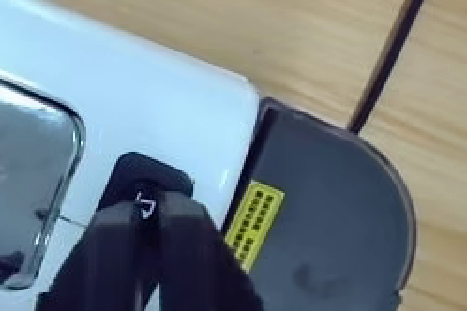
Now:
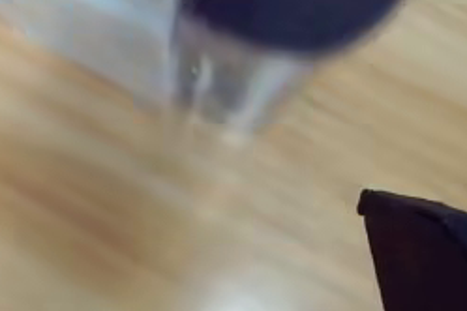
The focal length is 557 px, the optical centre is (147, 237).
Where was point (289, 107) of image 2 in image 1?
hidden
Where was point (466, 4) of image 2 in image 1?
[450, 123]
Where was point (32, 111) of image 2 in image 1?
hidden
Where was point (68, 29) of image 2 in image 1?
hidden
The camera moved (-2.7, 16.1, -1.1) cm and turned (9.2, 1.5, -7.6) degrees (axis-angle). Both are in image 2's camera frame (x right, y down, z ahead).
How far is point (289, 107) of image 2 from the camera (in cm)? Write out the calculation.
Match in image 1: hidden, so can't triangulate
Estimated depth ≈ 36.5 cm
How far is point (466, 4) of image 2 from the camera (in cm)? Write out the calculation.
Match in image 1: (450, 123)
Lens distortion: small
Corrected for the turn = (450, 123) rotated by (-9.2, -1.5, 7.6) degrees = (434, 253)
Parallax in y = 253 - 4 = 249 px
Pixels from centre = 253 - 237 = 16 px
Depth = (focal length * move down - pixels from centre * move ahead) / parallax = (557 * 16.1 - 16 * (-1.1)) / 249 = (8967.7 - (-17.6)) / 249 = 8985.3 / 249 = 36.1 cm
